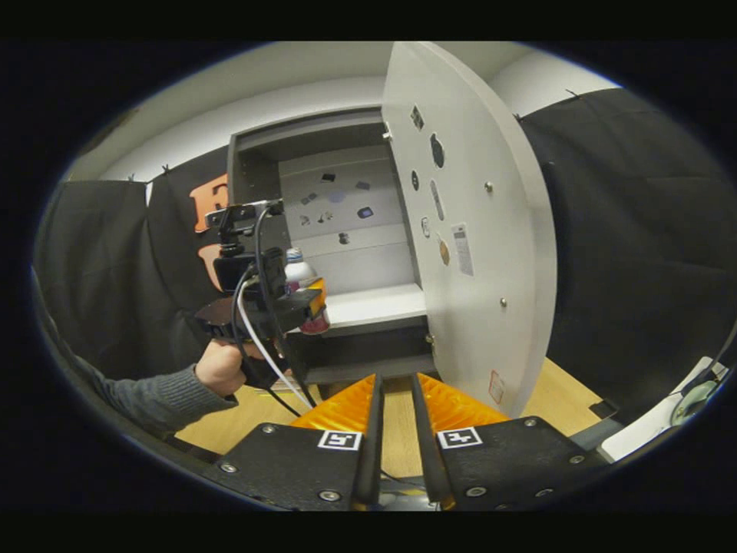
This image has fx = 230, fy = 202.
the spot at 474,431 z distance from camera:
60 millimetres.
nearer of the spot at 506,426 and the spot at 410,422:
The spot at 506,426.
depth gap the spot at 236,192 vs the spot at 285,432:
388 millimetres.
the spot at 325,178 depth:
762 millimetres.
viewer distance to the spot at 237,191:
460 millimetres.
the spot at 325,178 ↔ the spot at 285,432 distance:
852 millimetres.
